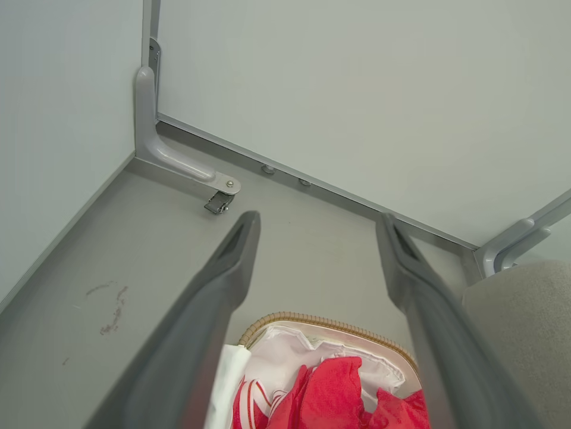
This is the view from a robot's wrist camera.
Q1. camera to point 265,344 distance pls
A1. 413 mm

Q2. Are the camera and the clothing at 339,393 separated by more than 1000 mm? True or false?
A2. False

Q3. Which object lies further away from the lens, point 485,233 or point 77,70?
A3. Point 485,233

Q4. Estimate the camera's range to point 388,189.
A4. 704 mm

